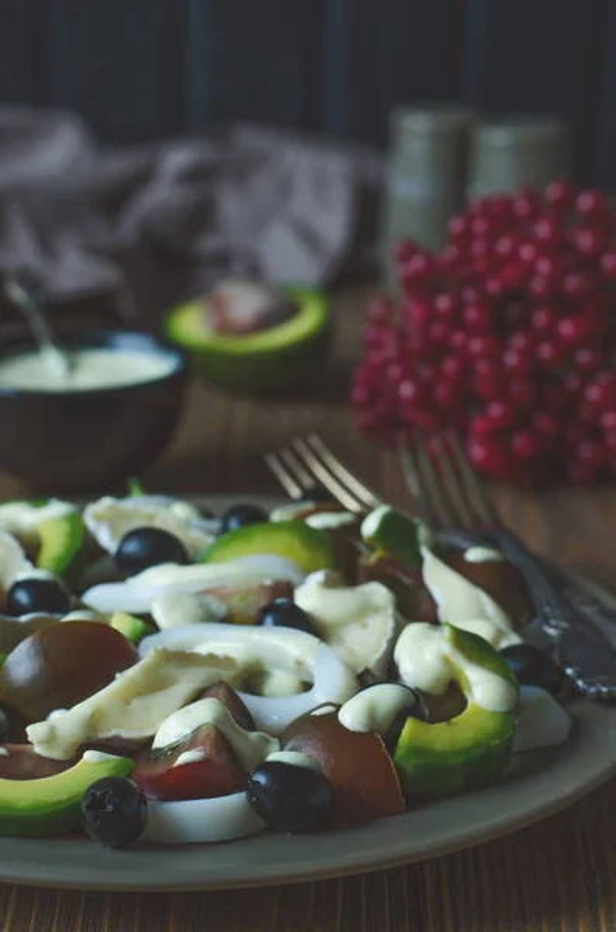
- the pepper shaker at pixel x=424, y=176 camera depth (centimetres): 119
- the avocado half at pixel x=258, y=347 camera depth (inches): 39
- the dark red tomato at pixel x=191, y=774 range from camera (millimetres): 535
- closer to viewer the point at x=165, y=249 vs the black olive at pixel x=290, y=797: black olive at pixel x=290, y=797
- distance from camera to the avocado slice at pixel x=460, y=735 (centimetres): 55
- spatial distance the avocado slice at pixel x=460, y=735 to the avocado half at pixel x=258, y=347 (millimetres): 468
